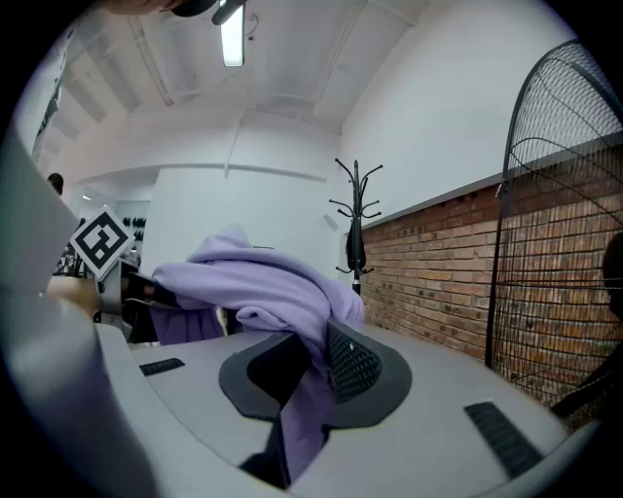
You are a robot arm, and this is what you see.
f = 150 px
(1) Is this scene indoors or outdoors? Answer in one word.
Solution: Indoors
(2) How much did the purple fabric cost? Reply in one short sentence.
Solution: I can't tell its price from the photo.
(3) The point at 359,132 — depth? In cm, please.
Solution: The point at 359,132 is at a depth of 135 cm.
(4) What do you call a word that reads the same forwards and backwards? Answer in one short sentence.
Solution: It is called a palindrome.
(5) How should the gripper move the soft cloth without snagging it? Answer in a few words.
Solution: Grip firmly, lift slowly, avoid dragging.
